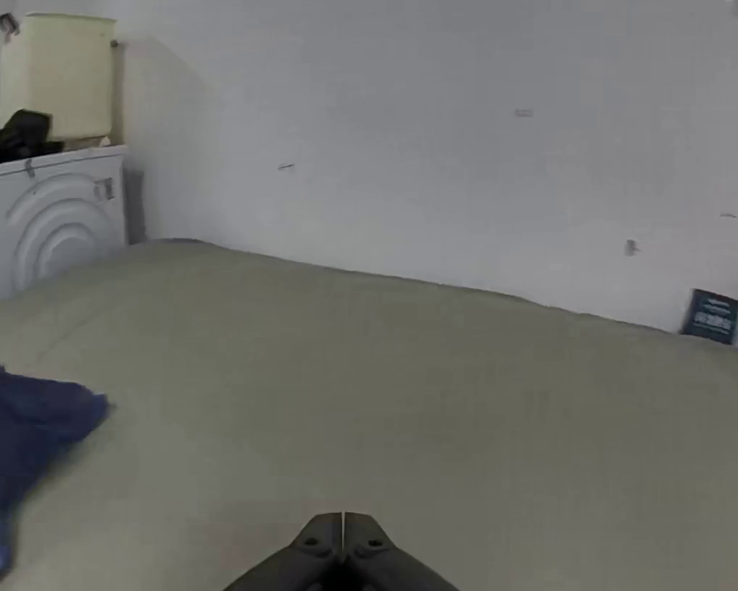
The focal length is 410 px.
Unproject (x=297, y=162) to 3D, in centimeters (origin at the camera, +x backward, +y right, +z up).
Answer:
(-113.3, -19.9, 38.2)

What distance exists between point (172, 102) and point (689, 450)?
1.58 metres

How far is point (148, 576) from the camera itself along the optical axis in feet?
0.82

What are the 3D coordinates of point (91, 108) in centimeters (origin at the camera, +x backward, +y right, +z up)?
(-115.4, -96.1, 69.2)

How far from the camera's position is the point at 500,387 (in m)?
0.58

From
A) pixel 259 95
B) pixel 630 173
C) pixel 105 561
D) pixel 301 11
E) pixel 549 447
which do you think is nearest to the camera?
pixel 105 561

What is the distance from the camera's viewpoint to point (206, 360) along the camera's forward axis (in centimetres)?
58.3

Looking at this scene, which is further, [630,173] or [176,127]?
[176,127]

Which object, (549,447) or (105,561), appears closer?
(105,561)

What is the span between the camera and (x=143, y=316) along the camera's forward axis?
717 millimetres

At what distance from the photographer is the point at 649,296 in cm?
94.9

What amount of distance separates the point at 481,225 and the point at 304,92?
1.975ft

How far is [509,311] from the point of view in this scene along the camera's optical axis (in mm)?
908

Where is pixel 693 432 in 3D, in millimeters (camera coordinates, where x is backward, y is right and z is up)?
(-472, 492, -189)

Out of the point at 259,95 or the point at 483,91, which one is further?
the point at 259,95

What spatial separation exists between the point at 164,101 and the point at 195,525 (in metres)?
1.35

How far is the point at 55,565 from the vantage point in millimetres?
232

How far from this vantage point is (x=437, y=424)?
0.48 meters

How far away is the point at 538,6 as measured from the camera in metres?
0.82

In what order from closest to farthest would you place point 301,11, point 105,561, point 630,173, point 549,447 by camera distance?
1. point 105,561
2. point 549,447
3. point 630,173
4. point 301,11

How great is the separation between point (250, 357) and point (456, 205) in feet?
2.23

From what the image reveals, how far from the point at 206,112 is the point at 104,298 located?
69.7 cm

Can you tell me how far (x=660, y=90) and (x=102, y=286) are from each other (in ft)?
4.78
